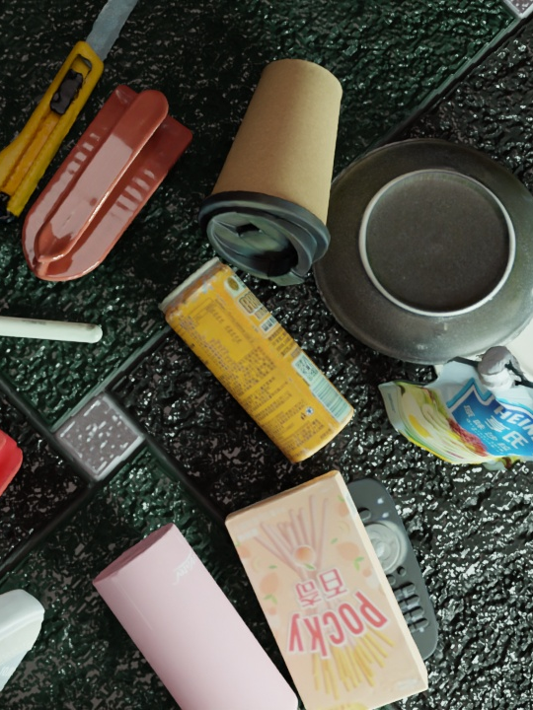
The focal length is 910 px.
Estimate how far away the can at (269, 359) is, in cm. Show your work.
Edge pixels: (186, 279), (330, 441)
Physical size across the line of sight ≈ 15.0 cm
Size in pixels = √((330 - 186)² + (441 - 279)²) = 217 px
Distance from the camera = focal length × physical size / size in pixels = 910 × 15.0 / 217 = 62.9 cm
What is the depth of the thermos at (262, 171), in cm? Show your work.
Edge pixels: (330, 72), (240, 270)
Physical size across the line of sight ≈ 15.3 cm
Size in pixels = √((330 - 240)² + (270 - 72)²) = 217 px
Distance from the camera = focal length × physical size / size in pixels = 910 × 15.3 / 217 = 64.2 cm
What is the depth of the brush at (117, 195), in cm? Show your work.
Edge pixels: (165, 97), (37, 276)
Physical size across the line of sight ≈ 15.0 cm
Size in pixels = √((165 - 37)² + (276 - 97)²) = 220 px
Distance from the camera = focal length × physical size / size in pixels = 910 × 15.0 / 220 = 62.0 cm
